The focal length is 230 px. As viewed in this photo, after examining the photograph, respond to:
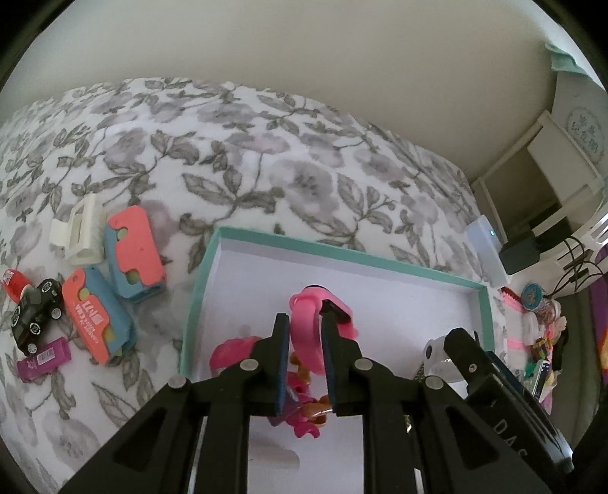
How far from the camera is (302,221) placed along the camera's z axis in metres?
0.21

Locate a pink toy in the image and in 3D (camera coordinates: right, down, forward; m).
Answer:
(304, 414), at (0.001, 0.084, 0.108)

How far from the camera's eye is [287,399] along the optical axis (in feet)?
0.35

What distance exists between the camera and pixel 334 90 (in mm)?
322

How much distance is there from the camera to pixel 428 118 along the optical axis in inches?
13.49

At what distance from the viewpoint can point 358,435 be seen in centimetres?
14.0

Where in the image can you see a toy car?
(36, 315)

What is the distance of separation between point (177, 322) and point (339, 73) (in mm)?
415

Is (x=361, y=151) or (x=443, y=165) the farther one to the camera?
(x=443, y=165)

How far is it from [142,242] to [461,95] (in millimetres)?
536

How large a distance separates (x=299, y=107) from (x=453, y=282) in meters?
0.31

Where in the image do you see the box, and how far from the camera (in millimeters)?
(198, 281), 130 millimeters

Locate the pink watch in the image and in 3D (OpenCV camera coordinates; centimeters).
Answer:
(307, 323), at (0.3, 3.4, 12.3)

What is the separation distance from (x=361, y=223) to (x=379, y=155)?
0.452ft

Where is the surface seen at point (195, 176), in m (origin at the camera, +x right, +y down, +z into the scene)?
(-0.100, -0.079, 0.191)

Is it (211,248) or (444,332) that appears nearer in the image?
(211,248)

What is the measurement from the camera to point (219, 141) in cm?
21.0

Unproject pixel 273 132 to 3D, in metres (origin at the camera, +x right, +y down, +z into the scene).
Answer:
(-0.036, -0.153, 0.248)

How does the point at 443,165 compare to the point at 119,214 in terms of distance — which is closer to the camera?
the point at 119,214

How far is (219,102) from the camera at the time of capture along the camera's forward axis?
0.25 m

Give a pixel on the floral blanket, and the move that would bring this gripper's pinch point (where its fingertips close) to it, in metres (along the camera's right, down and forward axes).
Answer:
(265, 151), offset (-0.040, -0.152, 0.099)

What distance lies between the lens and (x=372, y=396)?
0.06m
